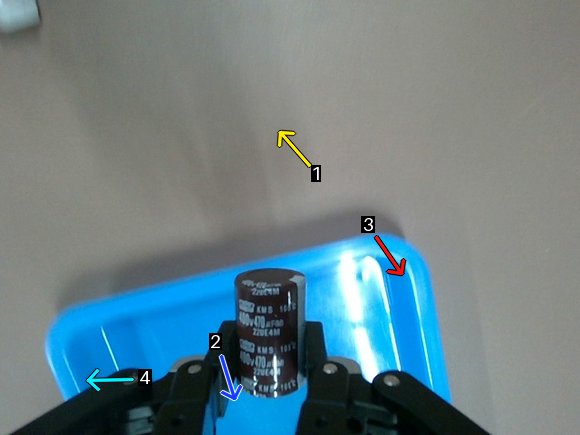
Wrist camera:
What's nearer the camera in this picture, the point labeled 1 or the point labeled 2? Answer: the point labeled 1
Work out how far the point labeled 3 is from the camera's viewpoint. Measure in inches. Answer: 9.2 in
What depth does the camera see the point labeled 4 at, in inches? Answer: 9.6 in
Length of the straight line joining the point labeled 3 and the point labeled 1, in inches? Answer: 4.9 in
